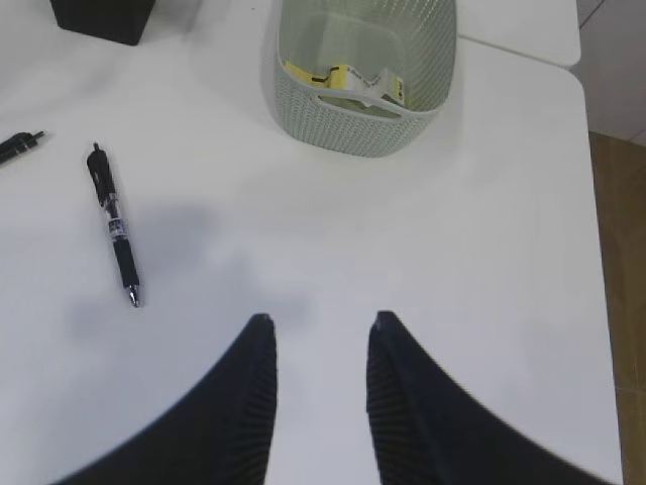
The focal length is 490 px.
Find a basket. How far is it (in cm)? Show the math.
Position in the image: (364, 121)
Edges: (272, 78), (451, 78)
Apparent size = 451 - 272 = 179 px
True size ~ 15.3 cm
Distance = focal length * true size / apparent size = 490 * 15.3 / 179 = 41.9 cm
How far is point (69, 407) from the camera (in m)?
0.338
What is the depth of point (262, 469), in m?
0.096
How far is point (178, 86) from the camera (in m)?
0.468
